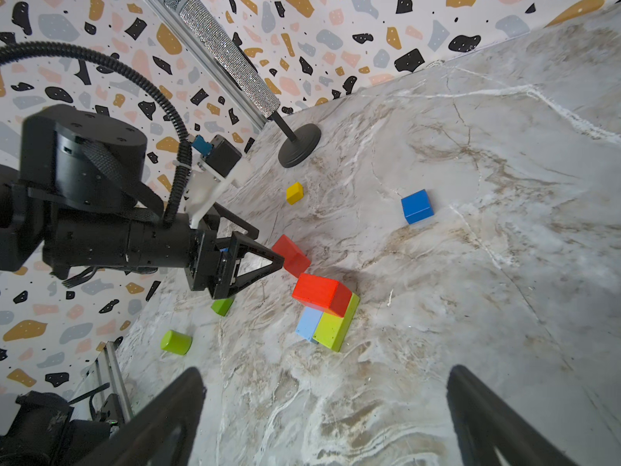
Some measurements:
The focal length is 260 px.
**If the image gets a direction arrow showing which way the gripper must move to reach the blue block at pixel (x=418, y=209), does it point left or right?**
right

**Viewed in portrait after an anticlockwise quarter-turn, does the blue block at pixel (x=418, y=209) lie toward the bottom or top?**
top

